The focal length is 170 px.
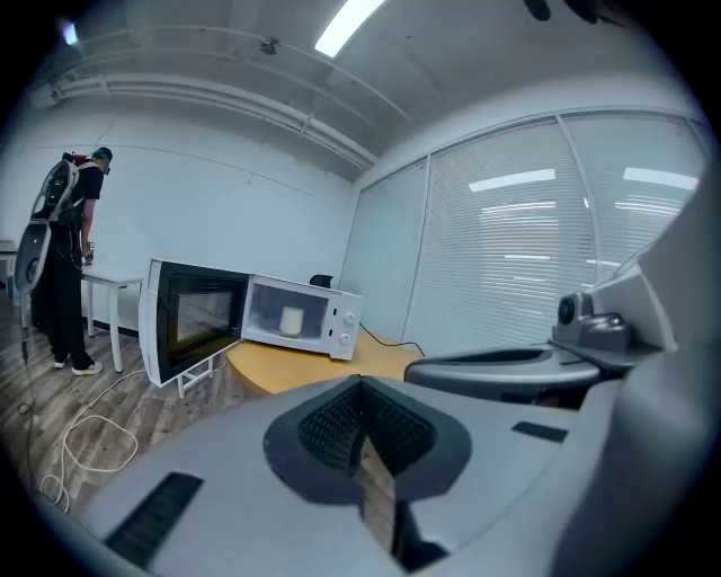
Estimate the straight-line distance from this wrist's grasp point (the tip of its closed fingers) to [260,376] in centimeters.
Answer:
43.2

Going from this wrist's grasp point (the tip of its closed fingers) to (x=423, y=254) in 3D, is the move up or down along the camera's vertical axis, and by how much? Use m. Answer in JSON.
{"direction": "up", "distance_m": 0.329}

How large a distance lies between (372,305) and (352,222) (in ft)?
4.21

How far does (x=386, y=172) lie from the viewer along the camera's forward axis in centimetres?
177.8

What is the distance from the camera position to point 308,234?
2180 millimetres

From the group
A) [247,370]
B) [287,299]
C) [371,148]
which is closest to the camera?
[247,370]

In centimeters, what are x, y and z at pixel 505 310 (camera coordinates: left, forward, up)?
(-79.9, 77.2, -11.7)

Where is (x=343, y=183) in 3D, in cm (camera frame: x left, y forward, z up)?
(27.7, 240.0, 166.4)

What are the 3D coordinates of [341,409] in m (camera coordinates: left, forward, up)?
(0.010, 0.079, -0.064)

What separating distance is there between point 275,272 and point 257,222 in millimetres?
655

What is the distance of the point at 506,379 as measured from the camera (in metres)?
0.06

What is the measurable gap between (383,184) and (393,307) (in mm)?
1489

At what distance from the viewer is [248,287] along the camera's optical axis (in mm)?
542

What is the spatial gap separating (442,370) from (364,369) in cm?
58.3

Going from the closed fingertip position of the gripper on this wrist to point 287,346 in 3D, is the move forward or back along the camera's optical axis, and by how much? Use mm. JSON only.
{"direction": "forward", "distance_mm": 479}

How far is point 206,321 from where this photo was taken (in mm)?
360

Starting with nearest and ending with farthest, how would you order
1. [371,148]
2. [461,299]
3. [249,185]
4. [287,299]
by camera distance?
[287,299]
[461,299]
[249,185]
[371,148]

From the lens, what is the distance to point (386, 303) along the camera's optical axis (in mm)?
1497

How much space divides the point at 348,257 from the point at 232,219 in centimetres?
150.5

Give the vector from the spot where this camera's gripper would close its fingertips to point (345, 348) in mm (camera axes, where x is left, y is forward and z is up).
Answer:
(65, 501, -169)

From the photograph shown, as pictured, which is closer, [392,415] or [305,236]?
[392,415]

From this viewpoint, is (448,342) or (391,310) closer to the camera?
(448,342)

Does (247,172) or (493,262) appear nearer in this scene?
(493,262)

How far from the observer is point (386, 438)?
7.3 centimetres

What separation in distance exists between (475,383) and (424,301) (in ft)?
3.94

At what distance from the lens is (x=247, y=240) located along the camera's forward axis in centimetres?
176.4

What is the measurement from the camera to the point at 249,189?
169.7 cm
